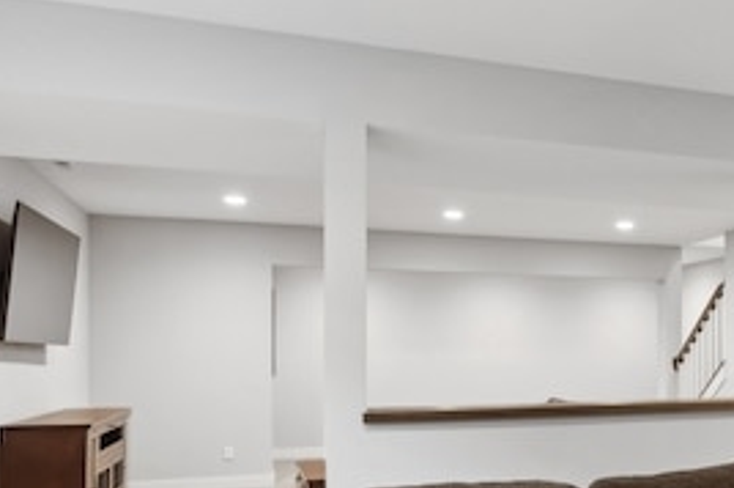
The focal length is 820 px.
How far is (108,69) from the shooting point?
3.43 metres

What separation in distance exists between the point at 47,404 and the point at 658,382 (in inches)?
252

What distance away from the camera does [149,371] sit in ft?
25.3

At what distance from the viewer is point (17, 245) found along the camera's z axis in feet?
16.8

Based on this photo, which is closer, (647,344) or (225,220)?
(225,220)

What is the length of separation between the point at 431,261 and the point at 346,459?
495cm

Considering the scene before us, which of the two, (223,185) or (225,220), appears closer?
(223,185)

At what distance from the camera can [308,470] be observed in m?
5.69

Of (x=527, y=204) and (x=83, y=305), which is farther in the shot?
(x=83, y=305)

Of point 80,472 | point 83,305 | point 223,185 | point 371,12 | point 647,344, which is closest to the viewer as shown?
point 371,12

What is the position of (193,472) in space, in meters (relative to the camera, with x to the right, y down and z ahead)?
(-1.49, 2.06, 7.67)

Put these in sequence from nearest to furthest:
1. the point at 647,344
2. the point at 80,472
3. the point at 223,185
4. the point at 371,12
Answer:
1. the point at 371,12
2. the point at 80,472
3. the point at 223,185
4. the point at 647,344

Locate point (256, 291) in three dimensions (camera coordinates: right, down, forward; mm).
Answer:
(-949, 464, 7906)

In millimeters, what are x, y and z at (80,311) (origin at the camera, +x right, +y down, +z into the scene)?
(-2281, 595, 7472)

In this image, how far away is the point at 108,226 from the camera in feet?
25.7

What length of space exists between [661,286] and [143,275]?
5.42 m

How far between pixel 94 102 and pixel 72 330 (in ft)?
12.9

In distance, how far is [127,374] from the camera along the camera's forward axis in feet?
25.3

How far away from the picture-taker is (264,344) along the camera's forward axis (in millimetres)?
7837

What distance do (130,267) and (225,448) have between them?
179cm

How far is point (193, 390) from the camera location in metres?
7.74

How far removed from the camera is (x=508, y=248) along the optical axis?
8360 mm

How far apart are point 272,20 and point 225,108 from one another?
0.39 meters
